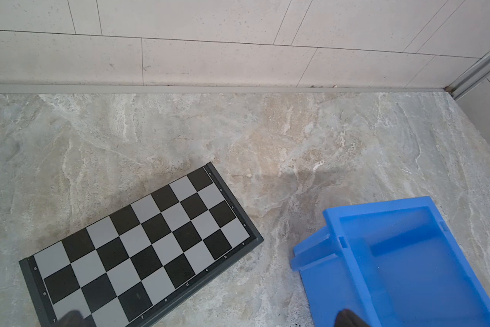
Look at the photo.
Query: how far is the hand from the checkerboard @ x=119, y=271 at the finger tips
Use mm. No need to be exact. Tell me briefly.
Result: Roughly 217 millimetres.
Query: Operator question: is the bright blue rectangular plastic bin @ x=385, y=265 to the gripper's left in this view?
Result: no
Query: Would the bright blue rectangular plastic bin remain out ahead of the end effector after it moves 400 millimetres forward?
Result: no
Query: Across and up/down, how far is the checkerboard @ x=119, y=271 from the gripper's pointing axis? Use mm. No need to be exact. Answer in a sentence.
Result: Move the gripper 97 millimetres to the left and 130 millimetres down.
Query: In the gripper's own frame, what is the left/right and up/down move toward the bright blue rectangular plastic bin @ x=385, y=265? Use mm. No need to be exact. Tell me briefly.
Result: Go 251 millimetres to the right and 191 millimetres down.
